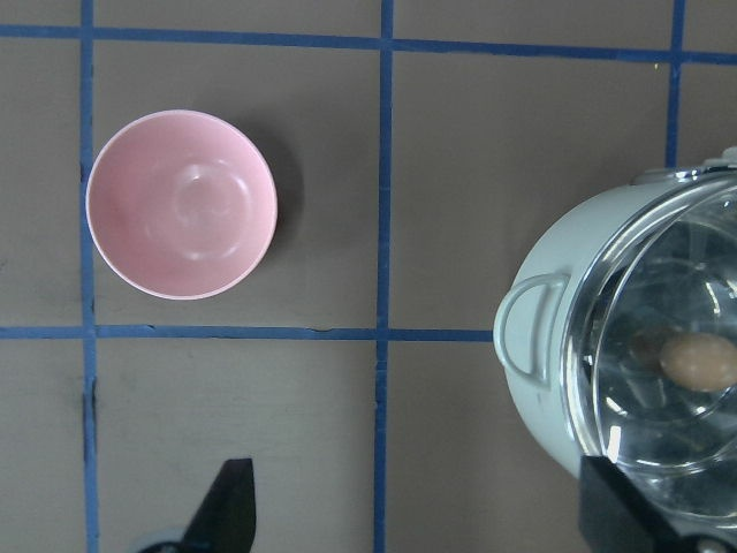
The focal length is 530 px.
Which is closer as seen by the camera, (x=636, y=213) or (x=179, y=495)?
(x=636, y=213)

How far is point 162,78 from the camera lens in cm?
43.9

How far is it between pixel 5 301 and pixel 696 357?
555 millimetres

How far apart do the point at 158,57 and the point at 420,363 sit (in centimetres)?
33.4

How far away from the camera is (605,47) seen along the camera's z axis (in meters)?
0.428

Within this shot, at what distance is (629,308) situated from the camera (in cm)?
39.4

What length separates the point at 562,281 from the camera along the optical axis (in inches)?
13.72

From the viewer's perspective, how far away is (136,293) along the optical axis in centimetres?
45.0

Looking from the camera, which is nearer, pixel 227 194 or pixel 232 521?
pixel 232 521

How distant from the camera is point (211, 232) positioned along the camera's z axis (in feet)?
1.430

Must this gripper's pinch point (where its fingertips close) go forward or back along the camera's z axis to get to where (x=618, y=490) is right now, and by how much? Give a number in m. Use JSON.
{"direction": "back", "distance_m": 0.036}

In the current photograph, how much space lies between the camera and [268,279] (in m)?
0.446

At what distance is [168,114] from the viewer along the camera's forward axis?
0.377 metres

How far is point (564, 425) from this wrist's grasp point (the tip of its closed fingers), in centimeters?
21.6

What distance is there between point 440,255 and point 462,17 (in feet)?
0.630

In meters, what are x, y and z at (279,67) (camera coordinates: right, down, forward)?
(-0.077, -0.170, 0.435)

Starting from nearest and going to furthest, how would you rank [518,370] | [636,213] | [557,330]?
[636,213] < [557,330] < [518,370]

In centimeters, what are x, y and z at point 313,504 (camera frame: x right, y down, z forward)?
(-5.1, 19.6, 45.8)

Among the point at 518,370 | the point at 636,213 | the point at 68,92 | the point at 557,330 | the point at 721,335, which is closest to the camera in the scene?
the point at 636,213

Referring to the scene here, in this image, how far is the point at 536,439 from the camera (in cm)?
42.4

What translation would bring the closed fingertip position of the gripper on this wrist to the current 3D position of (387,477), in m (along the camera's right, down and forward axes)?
(0.000, 0.114, 0.294)

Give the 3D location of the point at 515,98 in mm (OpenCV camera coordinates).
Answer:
(115, -144, 432)

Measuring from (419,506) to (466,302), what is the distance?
18.0 cm

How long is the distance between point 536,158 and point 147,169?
305 millimetres

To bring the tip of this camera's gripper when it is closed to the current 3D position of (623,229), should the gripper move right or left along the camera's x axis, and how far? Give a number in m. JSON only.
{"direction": "right", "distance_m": 0.137}

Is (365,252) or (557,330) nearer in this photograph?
(557,330)

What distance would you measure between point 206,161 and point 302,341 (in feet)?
0.541
